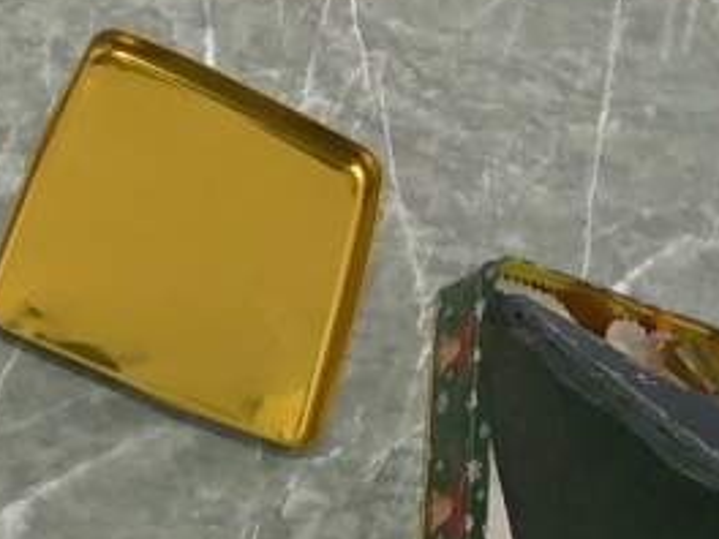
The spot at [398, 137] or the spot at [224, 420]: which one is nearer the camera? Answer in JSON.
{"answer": "spot at [224, 420]"}
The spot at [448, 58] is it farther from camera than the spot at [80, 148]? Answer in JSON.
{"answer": true}
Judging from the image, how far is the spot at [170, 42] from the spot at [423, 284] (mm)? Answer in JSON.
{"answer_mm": 191}
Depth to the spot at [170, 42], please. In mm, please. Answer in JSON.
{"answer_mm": 563}
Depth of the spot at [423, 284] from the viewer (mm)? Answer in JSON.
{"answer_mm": 594}
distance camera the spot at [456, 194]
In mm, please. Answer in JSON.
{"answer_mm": 626}
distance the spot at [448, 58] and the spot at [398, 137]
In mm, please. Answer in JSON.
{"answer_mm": 74}
